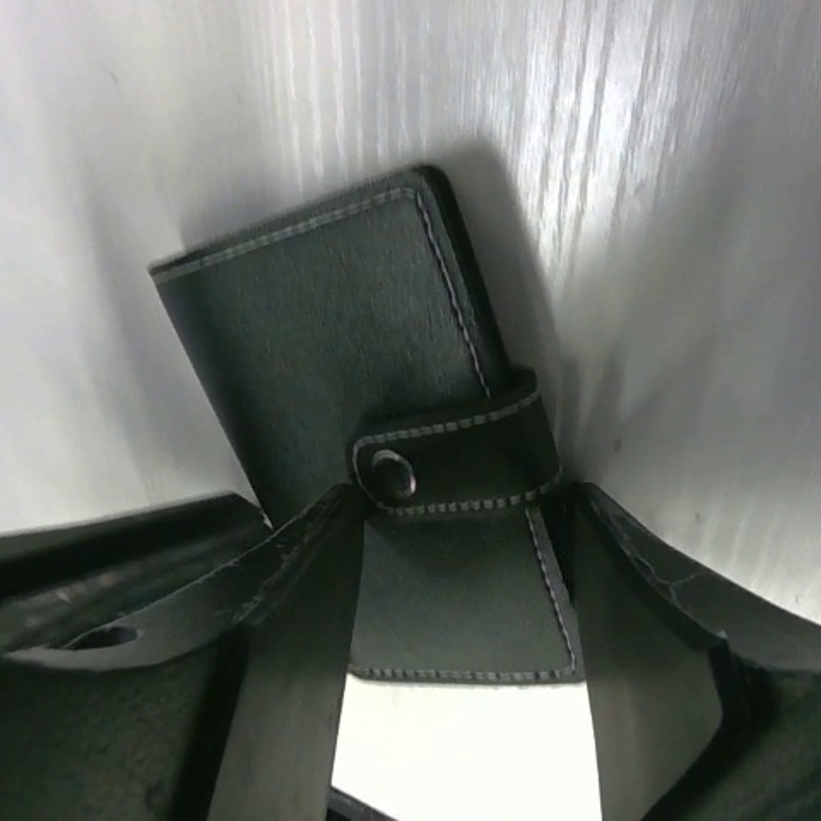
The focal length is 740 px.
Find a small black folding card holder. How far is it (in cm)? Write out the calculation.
Pixel: (365, 385)
Endpoints: (293, 214), (500, 681)
Size in pixels = √((500 − 293)² + (681 − 214)²) = 511 px
True size ≈ 10.7 cm
Distance = focal length × true size / size in pixels = 740 × 10.7 / 511 = 15.5 cm
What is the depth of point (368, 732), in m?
0.234
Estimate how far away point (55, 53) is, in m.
0.162
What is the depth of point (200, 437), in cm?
20.1
